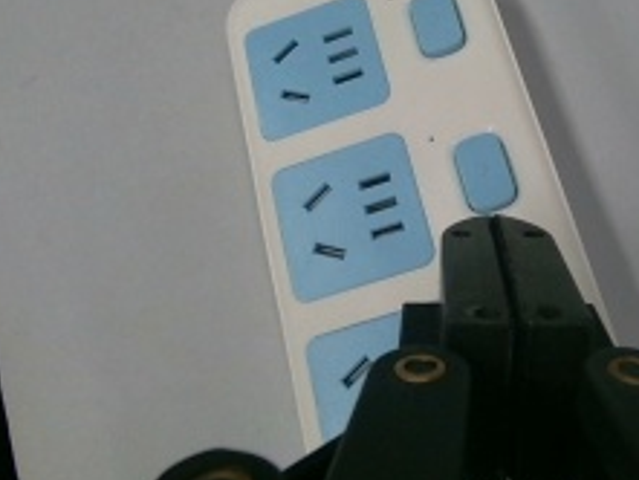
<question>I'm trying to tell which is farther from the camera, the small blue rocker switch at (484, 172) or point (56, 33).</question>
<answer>point (56, 33)</answer>
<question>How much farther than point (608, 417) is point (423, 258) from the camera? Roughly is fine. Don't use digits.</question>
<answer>seventy-eight millimetres</answer>
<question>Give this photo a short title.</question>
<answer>Gripper over a power strip</answer>
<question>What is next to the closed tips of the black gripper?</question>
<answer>A blue button on the white strip is just beyond the gripper's tips.</answer>
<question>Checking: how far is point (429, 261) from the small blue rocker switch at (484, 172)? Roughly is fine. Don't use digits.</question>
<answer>twenty-four millimetres</answer>
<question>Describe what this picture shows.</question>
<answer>A closed black gripper reaches over a white power strip with light blue socket panels and buttons, lying on a plain grey surface.</answer>
